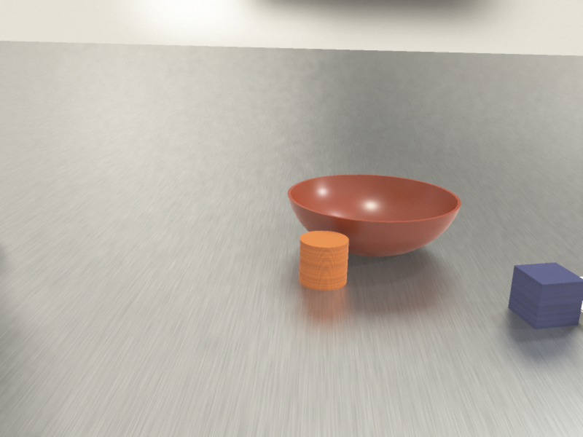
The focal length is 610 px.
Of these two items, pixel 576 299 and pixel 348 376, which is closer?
pixel 348 376

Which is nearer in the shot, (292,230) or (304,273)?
(304,273)

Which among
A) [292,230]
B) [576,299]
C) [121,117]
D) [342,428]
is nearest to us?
[342,428]

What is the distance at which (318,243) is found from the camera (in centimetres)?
50.5

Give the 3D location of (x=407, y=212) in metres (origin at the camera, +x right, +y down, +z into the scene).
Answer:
(0.125, -0.007, 0.657)

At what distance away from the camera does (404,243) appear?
0.544 m

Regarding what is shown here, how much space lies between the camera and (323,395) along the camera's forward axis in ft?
1.204

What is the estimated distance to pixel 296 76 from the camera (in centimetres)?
240.4

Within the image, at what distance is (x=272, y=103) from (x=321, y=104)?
0.128 meters

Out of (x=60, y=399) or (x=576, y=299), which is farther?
(x=576, y=299)

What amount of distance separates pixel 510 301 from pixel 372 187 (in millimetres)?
237

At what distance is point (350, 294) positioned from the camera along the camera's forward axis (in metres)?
0.502

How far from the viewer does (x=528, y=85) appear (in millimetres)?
2251

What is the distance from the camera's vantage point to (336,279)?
508 mm

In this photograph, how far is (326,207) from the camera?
0.661m

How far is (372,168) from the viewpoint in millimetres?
931

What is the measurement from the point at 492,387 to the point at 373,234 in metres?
0.186

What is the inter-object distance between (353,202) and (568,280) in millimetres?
270

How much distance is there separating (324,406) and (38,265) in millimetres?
317

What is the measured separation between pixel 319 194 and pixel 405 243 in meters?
0.145

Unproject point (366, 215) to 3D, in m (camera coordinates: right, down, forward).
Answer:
(0.083, -0.004, 0.668)

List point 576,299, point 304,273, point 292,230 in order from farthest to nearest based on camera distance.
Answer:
point 292,230 → point 304,273 → point 576,299

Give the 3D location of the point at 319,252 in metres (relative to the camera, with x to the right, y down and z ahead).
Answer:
(0.023, 0.028, 0.498)
